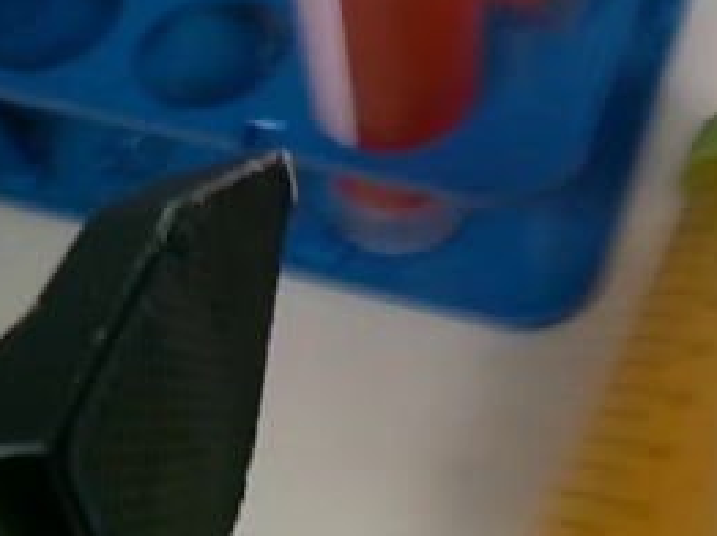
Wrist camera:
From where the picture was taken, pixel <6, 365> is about 7.1 cm away.
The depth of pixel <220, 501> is 8.7 cm.
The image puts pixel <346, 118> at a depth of 17.4 cm.
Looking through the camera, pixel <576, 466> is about 17.9 cm away.
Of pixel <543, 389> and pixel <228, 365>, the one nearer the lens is pixel <228, 365>.
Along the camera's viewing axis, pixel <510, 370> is 20.4 cm out.
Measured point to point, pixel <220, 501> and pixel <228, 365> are 1.0 cm apart.
